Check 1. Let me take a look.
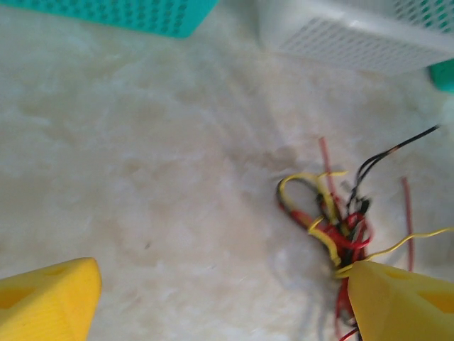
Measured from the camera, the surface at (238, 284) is 24.6 cm away.
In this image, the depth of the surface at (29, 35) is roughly 24.1 cm.
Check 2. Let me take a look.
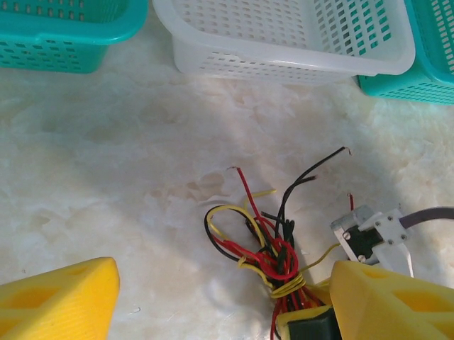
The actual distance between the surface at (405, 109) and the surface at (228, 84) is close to 29.1 cm.
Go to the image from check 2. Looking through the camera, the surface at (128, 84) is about 28.0 cm away.
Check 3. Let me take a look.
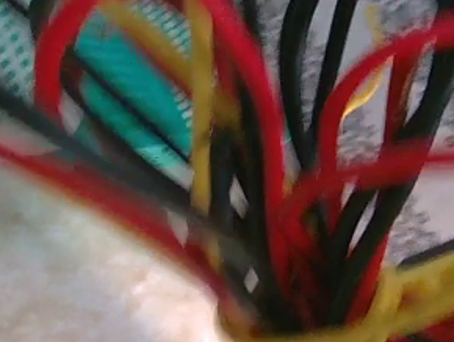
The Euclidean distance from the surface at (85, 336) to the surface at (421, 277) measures 34.5 cm.
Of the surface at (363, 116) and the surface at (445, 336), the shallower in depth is the surface at (445, 336).
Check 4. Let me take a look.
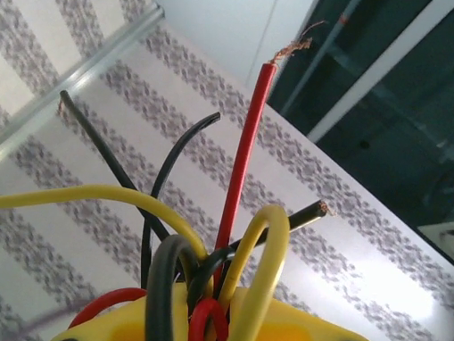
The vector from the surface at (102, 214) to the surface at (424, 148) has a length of 258.5 cm.
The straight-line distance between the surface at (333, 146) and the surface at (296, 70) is 136.0 cm.
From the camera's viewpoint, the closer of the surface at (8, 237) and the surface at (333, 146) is the surface at (8, 237).
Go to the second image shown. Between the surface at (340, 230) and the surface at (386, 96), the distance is 27.5 cm.
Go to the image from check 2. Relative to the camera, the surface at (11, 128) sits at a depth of 23.6 cm.
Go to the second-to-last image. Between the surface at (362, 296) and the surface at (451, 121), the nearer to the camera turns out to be the surface at (362, 296).
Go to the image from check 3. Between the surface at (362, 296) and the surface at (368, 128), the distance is 67.1 cm.
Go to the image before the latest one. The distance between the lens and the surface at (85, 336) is 43.6 cm.
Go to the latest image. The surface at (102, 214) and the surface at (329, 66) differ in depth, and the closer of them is the surface at (102, 214).
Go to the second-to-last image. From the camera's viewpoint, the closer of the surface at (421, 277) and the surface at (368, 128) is the surface at (421, 277).
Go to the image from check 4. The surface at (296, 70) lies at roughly 269.9 cm from the camera.
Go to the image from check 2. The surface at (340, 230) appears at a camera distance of 21.3 cm.
